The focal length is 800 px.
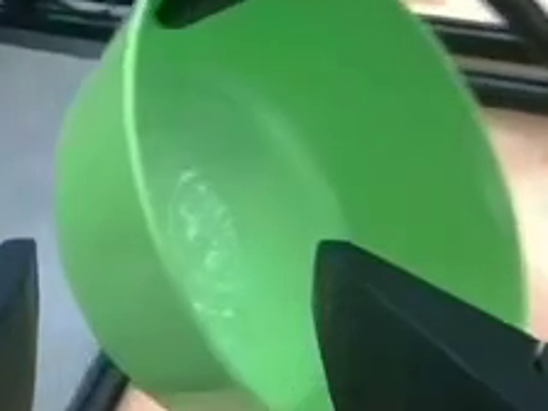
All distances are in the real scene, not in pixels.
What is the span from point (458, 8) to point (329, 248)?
623mm

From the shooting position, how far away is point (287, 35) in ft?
0.736

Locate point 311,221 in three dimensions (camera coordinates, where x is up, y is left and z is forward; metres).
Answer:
(-0.004, -0.009, 0.235)

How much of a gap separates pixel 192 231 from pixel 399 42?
7.9 centimetres

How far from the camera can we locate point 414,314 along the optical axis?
8.8 centimetres

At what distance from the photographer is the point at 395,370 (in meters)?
0.089

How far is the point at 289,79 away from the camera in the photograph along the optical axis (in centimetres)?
23.1

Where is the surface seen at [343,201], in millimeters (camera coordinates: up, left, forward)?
(1, -19, 241)

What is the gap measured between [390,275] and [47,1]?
66.3cm

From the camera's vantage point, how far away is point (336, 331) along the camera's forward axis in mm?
103

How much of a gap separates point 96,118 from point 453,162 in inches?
4.45

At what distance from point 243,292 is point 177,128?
46 millimetres

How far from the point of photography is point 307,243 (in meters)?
0.231

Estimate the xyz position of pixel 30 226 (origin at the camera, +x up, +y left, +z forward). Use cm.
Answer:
(-4.6, 51.1, 161.0)

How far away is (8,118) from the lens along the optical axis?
185.0 cm

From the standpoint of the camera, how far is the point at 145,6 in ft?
0.526

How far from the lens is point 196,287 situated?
0.659 ft
